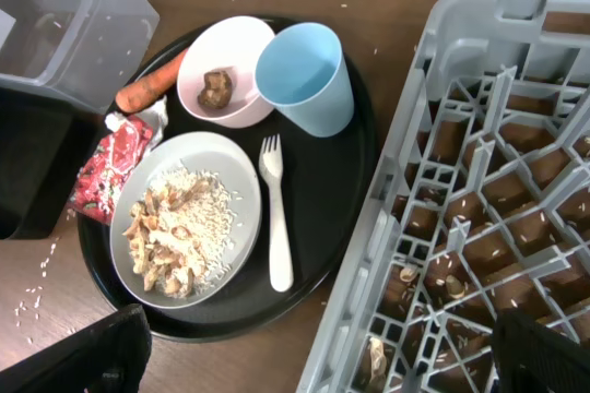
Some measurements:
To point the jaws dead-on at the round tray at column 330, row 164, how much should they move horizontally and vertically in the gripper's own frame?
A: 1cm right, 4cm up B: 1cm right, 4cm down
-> B: 1cm right, 4cm down
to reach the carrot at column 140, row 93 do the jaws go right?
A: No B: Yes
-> A: No
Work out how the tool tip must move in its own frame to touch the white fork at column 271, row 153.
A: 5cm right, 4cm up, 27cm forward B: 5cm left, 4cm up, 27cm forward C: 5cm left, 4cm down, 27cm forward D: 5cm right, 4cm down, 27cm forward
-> C: 5cm left, 4cm down, 27cm forward
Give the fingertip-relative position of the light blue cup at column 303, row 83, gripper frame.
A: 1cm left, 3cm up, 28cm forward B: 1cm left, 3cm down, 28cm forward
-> A: 1cm left, 3cm up, 28cm forward
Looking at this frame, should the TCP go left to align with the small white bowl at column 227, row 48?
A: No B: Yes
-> B: Yes
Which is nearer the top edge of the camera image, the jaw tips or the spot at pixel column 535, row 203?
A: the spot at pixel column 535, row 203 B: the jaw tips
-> A: the spot at pixel column 535, row 203
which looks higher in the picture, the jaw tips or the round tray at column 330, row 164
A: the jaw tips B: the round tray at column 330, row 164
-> B: the round tray at column 330, row 164
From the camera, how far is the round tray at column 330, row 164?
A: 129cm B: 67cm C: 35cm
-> C: 35cm
